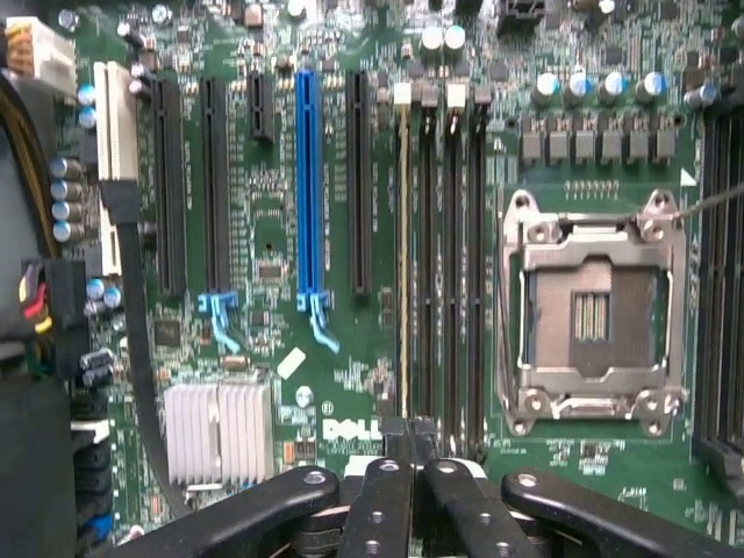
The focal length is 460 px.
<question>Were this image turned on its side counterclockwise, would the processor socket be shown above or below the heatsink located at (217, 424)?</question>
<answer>above</answer>
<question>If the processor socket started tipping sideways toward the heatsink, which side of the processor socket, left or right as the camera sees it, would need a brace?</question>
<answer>left</answer>
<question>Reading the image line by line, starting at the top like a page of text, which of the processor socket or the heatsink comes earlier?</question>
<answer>the processor socket</answer>
